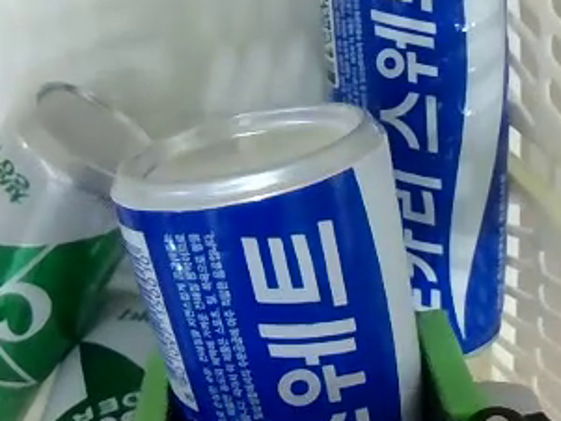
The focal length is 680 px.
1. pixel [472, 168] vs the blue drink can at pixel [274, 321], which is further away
pixel [472, 168]
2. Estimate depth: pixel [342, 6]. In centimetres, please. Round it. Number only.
17
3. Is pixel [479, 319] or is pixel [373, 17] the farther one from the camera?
pixel [479, 319]
